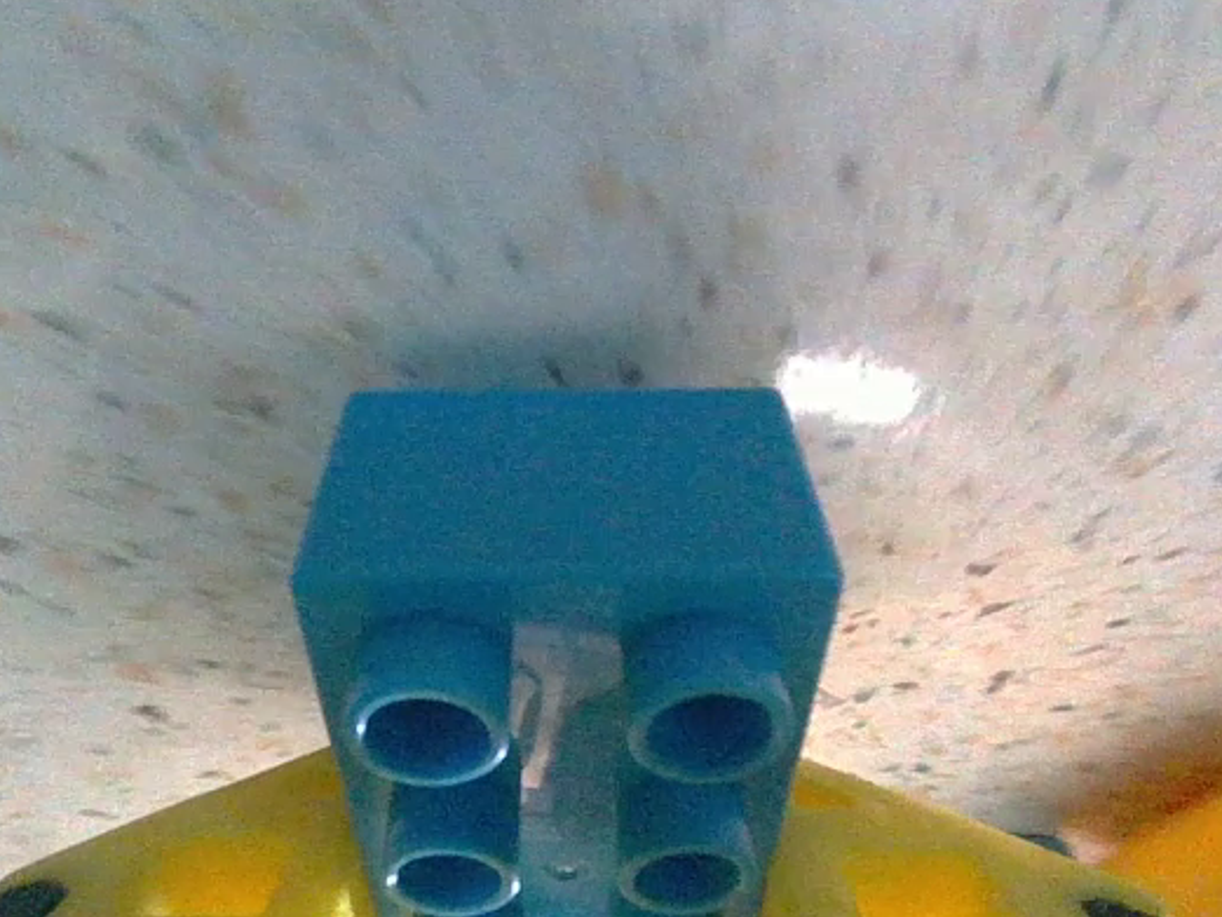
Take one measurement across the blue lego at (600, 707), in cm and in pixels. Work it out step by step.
Physical span ≈ 3.1 cm
Edges: (325, 709), (811, 706)
Span in the image = √((811 − 325)² + (709 − 706)²) = 486 px
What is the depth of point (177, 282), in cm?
6.9
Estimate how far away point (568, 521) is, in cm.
5.6
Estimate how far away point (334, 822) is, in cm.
7.3
